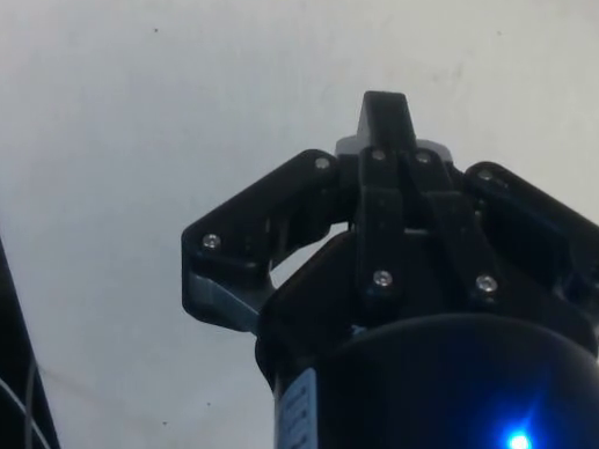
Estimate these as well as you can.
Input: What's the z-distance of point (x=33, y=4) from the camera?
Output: It's 52.3 cm away.
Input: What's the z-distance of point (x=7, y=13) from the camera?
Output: It's 52.8 cm away.
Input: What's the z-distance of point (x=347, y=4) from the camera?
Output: It's 50.1 cm away.
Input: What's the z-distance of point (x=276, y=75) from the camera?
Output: It's 53.2 cm away.
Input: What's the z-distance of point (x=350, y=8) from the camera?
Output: It's 50.3 cm away.
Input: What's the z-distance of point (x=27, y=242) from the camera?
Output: It's 62.8 cm away.
